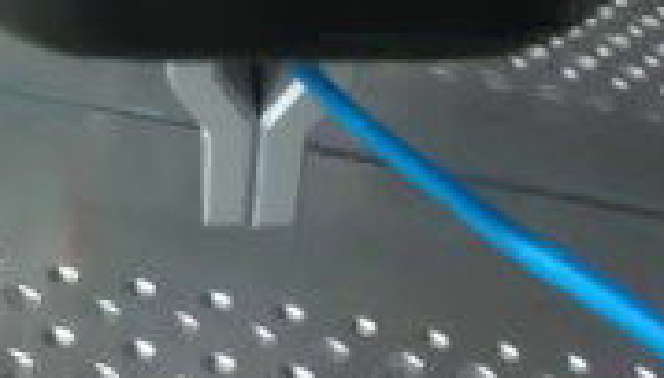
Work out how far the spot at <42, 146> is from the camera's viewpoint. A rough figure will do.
~12 in
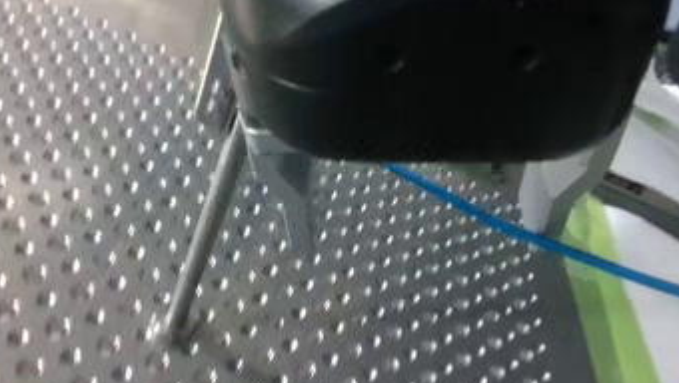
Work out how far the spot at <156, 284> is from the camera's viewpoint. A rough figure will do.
~11 in
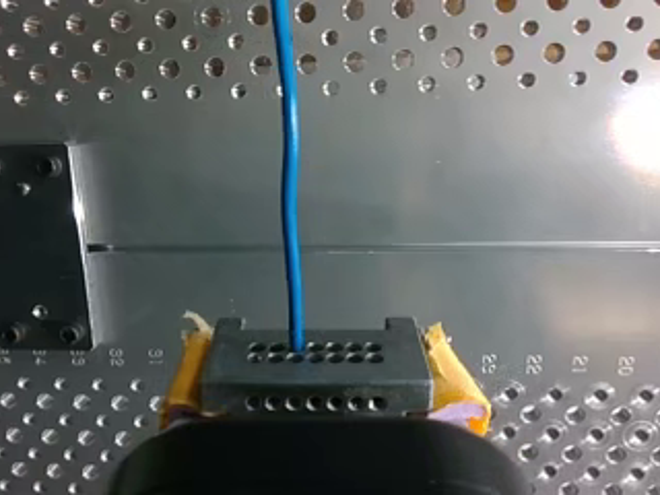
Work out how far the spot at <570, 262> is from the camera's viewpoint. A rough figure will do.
~11 in
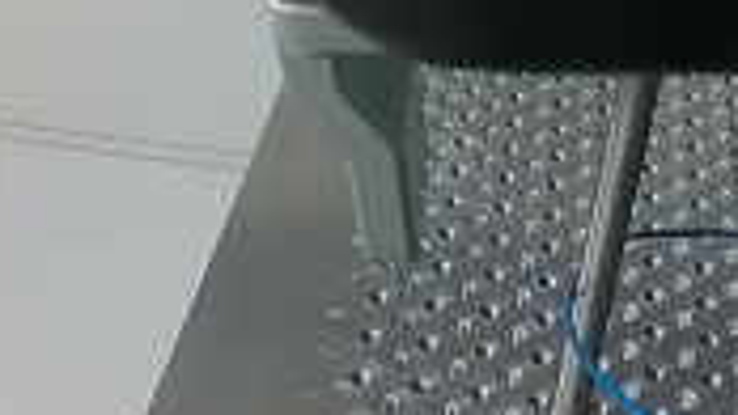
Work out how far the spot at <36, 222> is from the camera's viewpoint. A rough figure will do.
~60 in
